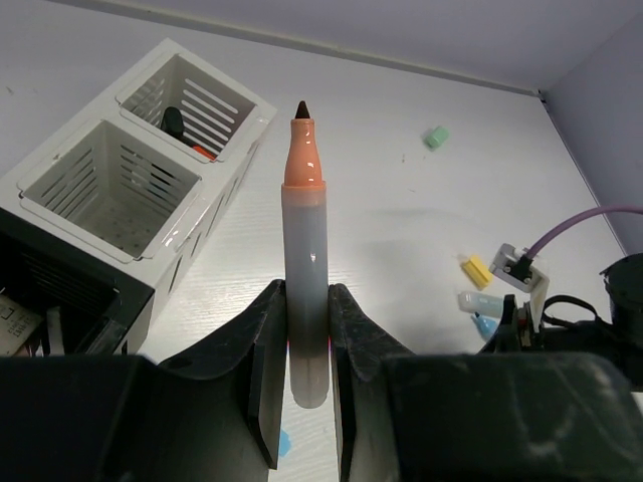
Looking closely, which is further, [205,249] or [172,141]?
[205,249]

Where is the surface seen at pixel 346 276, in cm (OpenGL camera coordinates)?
(2.5, -3.4, -44.5)

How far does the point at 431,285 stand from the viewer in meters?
0.492

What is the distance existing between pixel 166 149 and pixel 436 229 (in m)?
0.378

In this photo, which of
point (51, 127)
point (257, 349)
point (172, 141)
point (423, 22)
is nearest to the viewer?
point (257, 349)

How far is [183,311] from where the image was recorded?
0.356 meters

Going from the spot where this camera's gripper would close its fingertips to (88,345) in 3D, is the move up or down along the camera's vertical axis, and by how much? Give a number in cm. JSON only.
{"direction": "down", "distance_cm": 3.5}

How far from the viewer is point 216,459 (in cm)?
4.9

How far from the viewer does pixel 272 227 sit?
0.433 m

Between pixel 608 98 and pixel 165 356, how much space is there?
941mm

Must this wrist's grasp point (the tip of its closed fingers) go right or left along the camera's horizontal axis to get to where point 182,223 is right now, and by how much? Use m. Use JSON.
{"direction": "left", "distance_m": 0.086}

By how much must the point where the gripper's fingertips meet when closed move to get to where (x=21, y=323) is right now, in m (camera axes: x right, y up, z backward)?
(-0.187, -0.033, -0.098)

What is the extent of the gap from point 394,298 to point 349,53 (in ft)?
1.378

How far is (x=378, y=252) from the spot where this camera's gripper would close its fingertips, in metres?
0.338

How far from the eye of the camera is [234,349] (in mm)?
82

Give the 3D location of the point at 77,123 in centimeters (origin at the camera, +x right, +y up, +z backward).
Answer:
(-16.0, 8.0, -25.2)

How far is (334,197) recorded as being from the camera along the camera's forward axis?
48.7cm

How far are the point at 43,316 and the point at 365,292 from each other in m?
0.298

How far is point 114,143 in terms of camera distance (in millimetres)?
277

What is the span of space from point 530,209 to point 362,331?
659 millimetres

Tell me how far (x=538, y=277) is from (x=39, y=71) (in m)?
0.522

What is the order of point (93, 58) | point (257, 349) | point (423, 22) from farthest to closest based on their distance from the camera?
point (423, 22) → point (93, 58) → point (257, 349)

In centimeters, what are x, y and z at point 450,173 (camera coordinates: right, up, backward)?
(19.5, 11.3, -60.5)

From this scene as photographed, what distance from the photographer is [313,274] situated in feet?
0.404

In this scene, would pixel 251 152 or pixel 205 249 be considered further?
pixel 205 249

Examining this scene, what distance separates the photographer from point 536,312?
0.344 meters

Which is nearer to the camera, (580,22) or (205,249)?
(205,249)
